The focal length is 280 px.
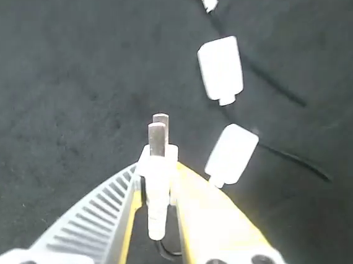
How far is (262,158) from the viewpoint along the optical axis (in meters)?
0.276

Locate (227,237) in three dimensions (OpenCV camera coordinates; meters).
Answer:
(0.015, 0.032, 0.086)

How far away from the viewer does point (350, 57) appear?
0.274m

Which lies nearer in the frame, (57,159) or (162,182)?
(162,182)

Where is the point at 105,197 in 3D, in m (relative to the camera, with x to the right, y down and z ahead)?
(-0.027, 0.024, 0.105)

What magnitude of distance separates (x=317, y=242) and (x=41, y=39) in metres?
0.334

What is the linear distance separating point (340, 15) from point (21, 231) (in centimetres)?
37.3

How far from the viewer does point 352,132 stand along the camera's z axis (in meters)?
0.280

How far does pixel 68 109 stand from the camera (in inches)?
10.69

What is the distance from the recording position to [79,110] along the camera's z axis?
0.272m

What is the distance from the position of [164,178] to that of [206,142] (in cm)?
15.8

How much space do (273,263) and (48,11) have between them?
0.284 meters

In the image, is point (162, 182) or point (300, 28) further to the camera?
point (300, 28)

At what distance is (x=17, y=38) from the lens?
26.6 centimetres

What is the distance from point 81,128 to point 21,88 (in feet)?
0.234

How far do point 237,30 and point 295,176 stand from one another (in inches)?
5.95

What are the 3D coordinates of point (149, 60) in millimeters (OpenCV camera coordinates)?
(-26, -70, 272)

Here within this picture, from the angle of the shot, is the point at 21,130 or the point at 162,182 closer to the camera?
the point at 162,182

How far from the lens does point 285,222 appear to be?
0.281 metres

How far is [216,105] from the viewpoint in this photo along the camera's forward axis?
10.74 inches

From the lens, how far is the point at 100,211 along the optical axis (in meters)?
0.097
